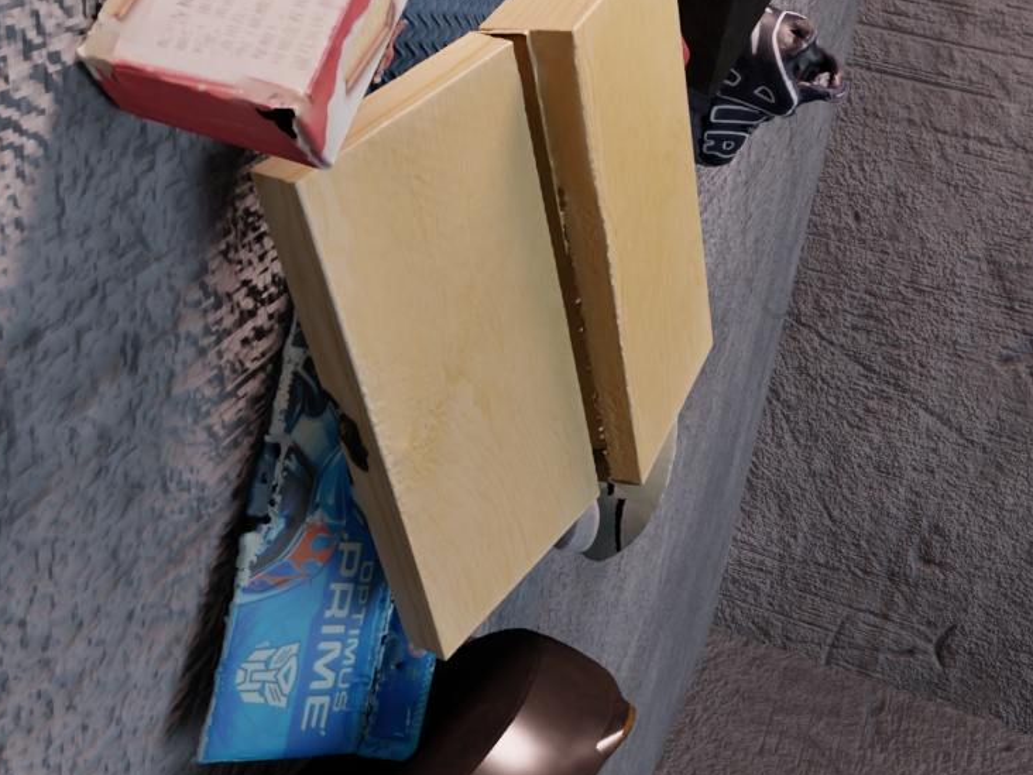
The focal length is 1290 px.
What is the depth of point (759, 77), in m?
1.119
